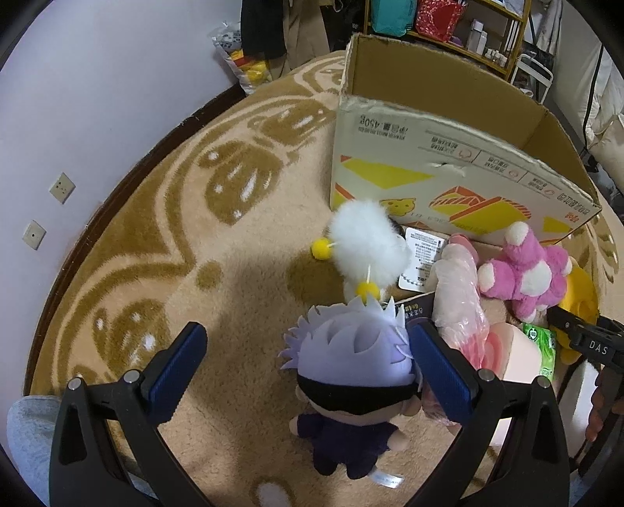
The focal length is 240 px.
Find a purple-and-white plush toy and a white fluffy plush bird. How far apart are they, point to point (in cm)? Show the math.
Purple-and-white plush toy: pixel (358, 374), depth: about 9.8 cm
White fluffy plush bird: pixel (369, 252), depth: about 14.1 cm
Offset in the image plane: about 5.7 cm
Depth offset = 14.1 - 9.8 = 4.3 cm
Total distance = sqrt(offset in the image plane^2 + depth offset^2) = sqrt(5.7^2 + 4.3^2) = 7.1 cm
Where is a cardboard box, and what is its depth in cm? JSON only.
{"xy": [438, 139], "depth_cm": 10.4}
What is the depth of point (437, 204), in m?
0.157
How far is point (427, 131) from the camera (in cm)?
10.1
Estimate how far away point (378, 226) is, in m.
0.142
